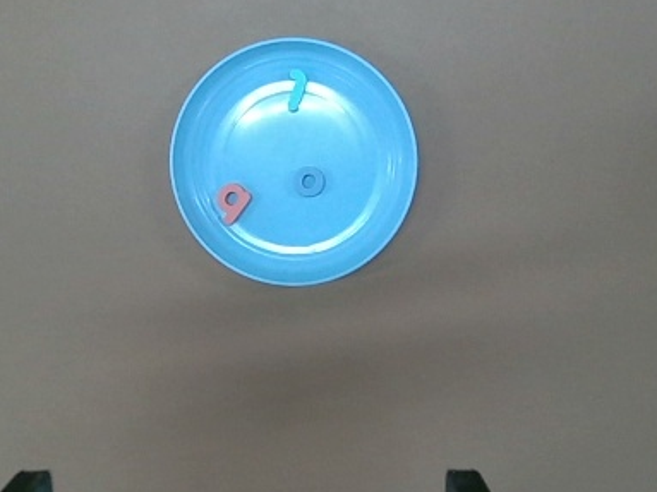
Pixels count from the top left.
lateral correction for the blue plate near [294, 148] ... Right: 1 cm.
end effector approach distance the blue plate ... 39 cm.
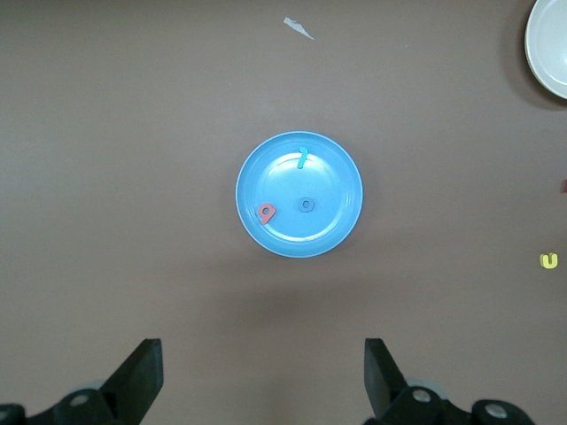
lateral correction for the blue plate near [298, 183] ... Right: 3 cm.
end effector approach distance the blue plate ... 40 cm.
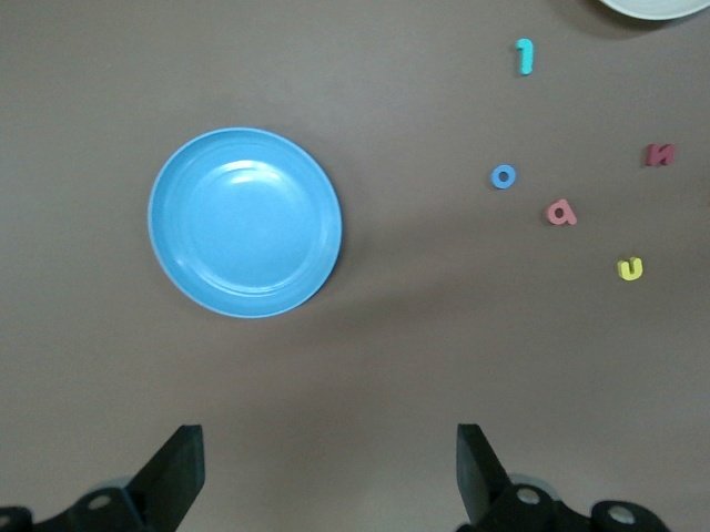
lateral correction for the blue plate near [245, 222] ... Left: 11 cm.
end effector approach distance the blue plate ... 30 cm.
